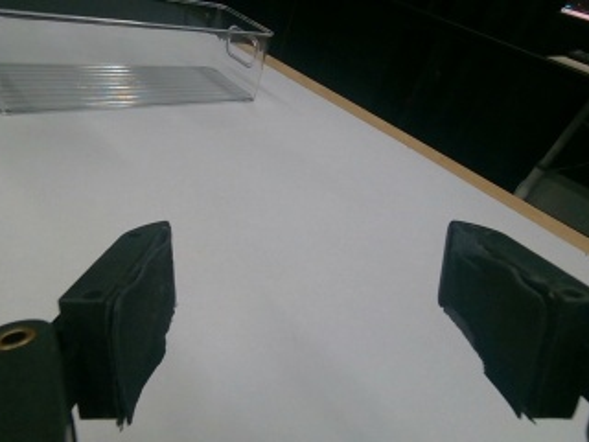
**Question:** Relative to the camera, is point [341, 162] farther off than point [313, 371]? Return a boolean.
**Answer:** true

**Question:** Which is further into the scene, point [435, 50] or point [148, 197]?
**Answer:** point [435, 50]

**Question:** Let me know the depth of point [245, 118].
**Answer:** roughly 40.2 cm

**Question:** Please report the distance between the lens and point [197, 209].
**Answer:** roughly 26.4 cm

**Question:** How far would I have to move to get from point [148, 197] to point [245, 118] in a straight line?
**Answer:** roughly 17.5 cm

**Question:** Give me the depth of point [367, 323].
**Answer:** roughly 22.6 cm

